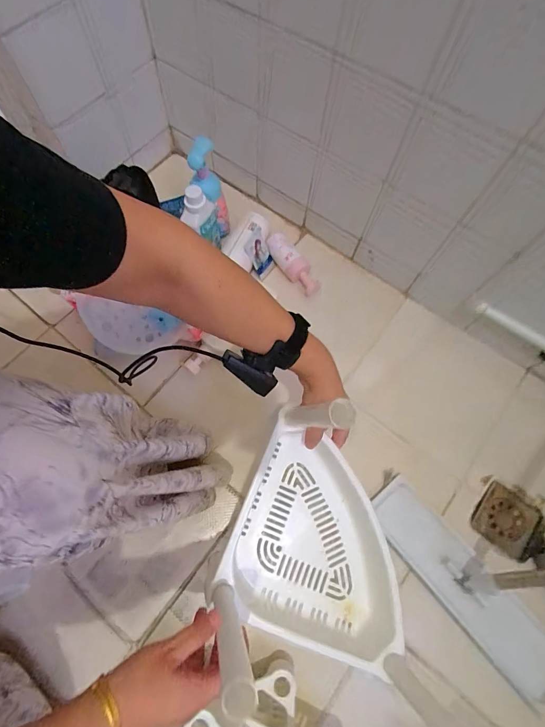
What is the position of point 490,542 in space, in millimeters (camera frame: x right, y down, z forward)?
(410, 342, 676)

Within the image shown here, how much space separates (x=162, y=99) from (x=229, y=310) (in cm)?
92.9

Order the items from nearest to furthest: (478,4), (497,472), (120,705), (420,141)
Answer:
(120,705) < (478,4) < (420,141) < (497,472)

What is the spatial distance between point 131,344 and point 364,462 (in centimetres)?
53.9

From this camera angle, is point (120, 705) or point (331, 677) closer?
point (120, 705)

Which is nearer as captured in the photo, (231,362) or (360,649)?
(231,362)

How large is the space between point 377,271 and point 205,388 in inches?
19.96

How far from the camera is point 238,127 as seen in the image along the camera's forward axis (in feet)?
2.70

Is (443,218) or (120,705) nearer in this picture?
(120,705)

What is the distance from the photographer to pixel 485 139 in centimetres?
52.6

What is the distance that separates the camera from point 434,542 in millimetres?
655

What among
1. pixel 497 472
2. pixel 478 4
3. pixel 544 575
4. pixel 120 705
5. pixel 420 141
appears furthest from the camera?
pixel 497 472

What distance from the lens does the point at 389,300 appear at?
2.814ft

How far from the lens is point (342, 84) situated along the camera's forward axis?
597 mm

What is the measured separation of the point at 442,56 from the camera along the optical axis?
0.50m

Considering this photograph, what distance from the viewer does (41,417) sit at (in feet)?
0.69

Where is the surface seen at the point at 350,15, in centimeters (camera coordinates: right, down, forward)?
(14.3, -65.9, 66.1)

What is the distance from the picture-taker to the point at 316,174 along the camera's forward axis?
78.3 centimetres

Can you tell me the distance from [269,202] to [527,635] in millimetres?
1056

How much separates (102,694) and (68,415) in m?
0.24

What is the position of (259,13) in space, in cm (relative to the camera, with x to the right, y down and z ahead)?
(-2.7, -60.2, 58.9)

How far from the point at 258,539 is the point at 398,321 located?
598mm

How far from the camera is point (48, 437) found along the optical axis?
0.20 metres
